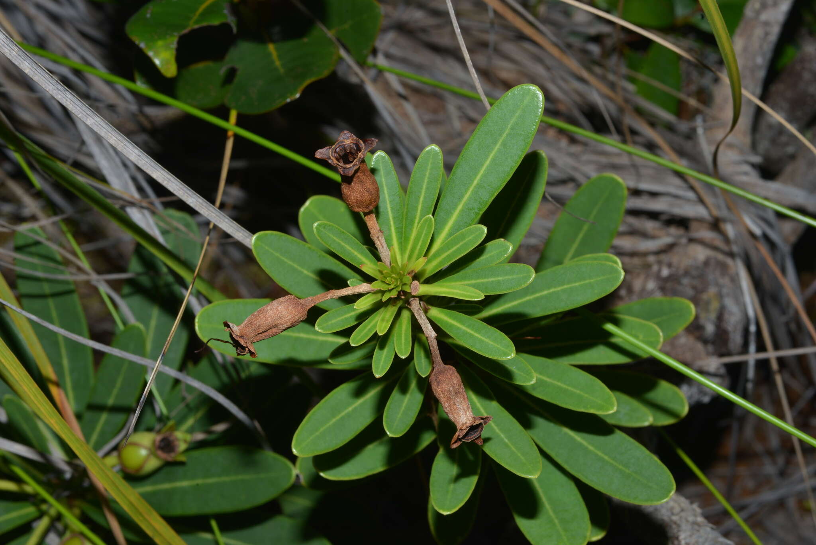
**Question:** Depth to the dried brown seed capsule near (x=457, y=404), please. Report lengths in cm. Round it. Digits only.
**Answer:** 9

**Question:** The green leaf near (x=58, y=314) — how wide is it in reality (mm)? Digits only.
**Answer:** 11

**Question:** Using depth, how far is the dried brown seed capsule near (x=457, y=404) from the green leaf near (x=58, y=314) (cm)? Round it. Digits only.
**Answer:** 10

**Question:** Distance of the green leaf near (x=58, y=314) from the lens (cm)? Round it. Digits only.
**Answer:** 15

